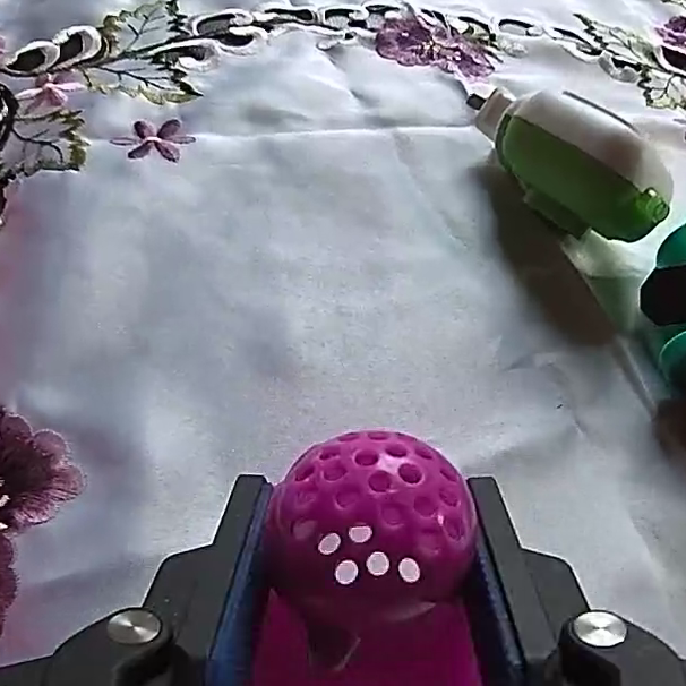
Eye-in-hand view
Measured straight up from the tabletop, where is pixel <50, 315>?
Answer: 0.0 in
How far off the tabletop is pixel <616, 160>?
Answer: 1.6 in
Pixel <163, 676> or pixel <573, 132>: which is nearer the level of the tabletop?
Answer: Pixel <573, 132>
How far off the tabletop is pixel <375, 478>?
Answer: 2.4 in
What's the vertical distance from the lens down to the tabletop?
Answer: 5.9 in
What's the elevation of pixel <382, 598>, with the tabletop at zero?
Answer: 2.3 in
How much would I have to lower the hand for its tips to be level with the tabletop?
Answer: 1.2 in
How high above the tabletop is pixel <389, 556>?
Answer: 2.4 in
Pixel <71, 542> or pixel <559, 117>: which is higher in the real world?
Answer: Pixel <559, 117>
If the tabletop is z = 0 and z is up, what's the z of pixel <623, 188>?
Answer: 1.3 in
